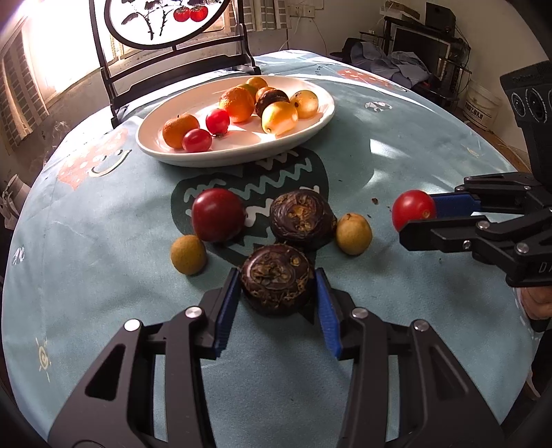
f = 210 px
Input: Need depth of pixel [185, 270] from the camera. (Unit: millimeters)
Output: Roughly 127 mm.
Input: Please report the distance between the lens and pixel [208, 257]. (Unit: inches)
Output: Roughly 5.7 in.
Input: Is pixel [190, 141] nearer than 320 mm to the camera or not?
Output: Yep.
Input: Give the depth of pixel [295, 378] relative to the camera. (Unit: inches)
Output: Roughly 3.7 in.
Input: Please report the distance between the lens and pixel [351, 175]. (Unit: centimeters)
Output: Roughly 19.1 cm.
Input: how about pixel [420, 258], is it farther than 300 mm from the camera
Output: Nope.
